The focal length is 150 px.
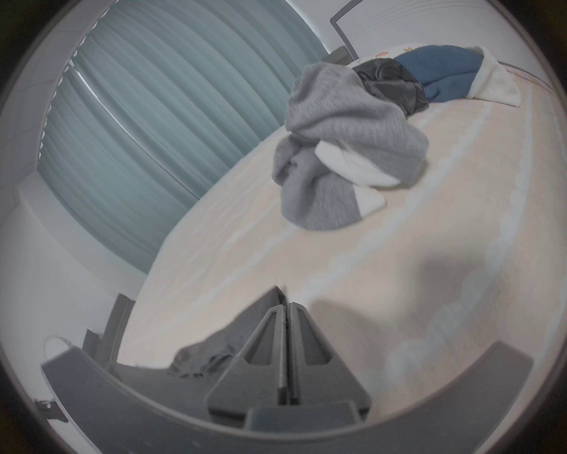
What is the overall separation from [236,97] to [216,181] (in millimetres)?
727

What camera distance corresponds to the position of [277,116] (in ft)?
3.526

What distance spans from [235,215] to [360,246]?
266 millimetres

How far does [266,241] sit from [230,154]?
4.107ft

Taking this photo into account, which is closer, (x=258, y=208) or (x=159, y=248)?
(x=258, y=208)

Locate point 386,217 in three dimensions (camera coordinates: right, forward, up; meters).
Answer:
(0.086, 0.113, 0.008)

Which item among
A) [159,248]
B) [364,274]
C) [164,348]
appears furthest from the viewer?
[159,248]

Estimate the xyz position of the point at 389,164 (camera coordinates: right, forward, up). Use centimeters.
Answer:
(8.8, 10.5, 5.2)

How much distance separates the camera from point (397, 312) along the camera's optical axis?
0.071 m

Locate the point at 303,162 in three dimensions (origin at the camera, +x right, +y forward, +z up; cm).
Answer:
(2.6, 18.2, 8.1)

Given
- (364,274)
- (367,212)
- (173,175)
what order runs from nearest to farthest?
(364,274) < (367,212) < (173,175)

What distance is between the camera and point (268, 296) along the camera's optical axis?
0.126 m

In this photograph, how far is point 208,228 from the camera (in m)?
0.399

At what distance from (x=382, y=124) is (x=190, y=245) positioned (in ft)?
1.662

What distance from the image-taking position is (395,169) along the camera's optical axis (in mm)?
103

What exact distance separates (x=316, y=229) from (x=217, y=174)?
1363 mm

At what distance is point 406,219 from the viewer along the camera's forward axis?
0.100m

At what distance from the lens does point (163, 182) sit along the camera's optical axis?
117.5cm

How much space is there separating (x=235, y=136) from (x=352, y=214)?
4.279 feet

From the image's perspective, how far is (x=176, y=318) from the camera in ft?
0.721

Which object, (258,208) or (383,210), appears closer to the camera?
(383,210)

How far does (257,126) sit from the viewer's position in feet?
3.600

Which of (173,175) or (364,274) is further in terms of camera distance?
(173,175)
